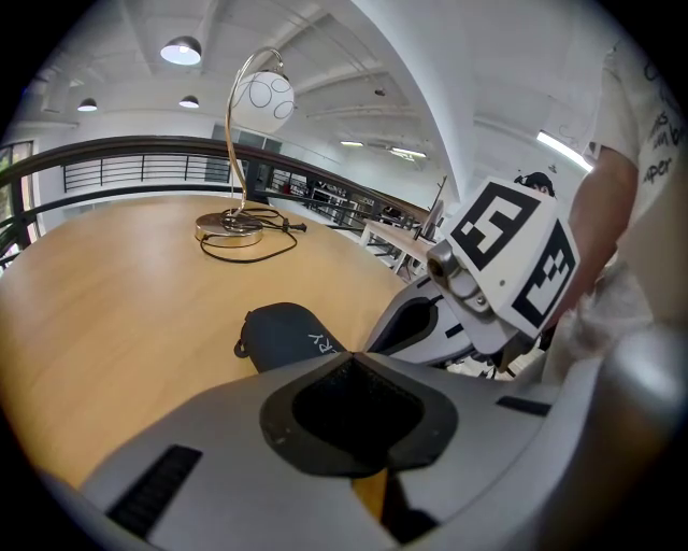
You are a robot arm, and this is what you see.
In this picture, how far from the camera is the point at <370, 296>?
12.2 inches

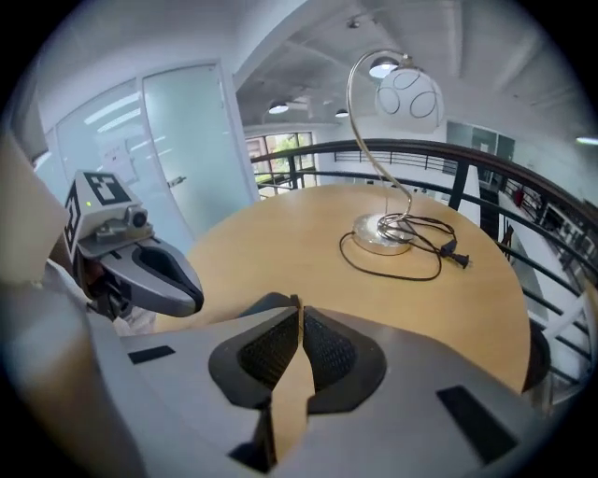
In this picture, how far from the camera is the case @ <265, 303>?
6.9 inches

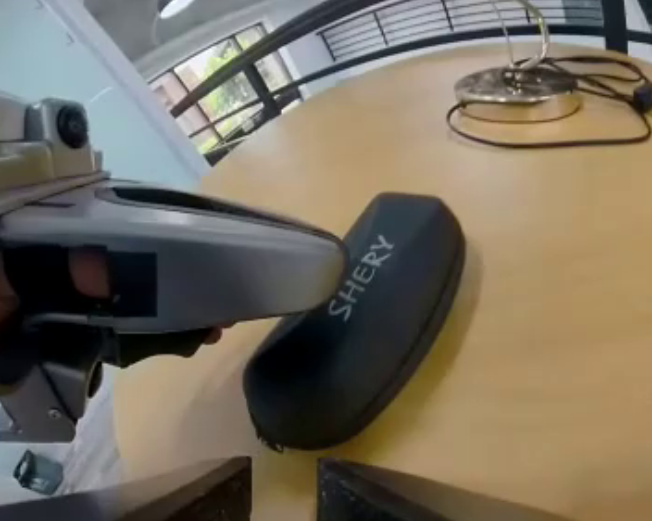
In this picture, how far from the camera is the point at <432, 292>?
4.9 inches

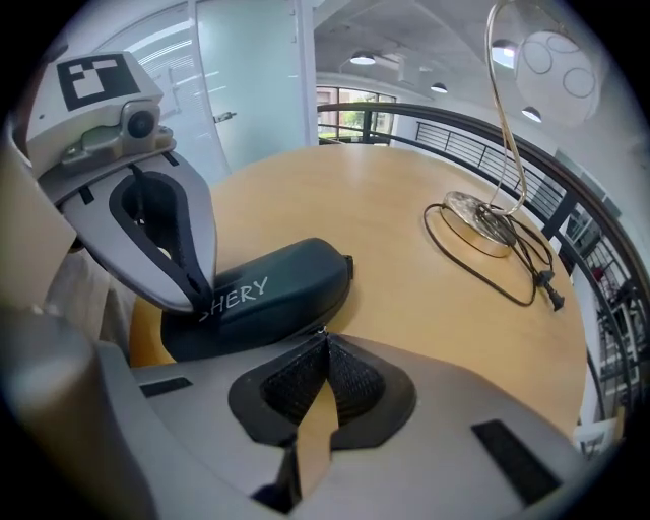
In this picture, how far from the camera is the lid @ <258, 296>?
3.3 inches

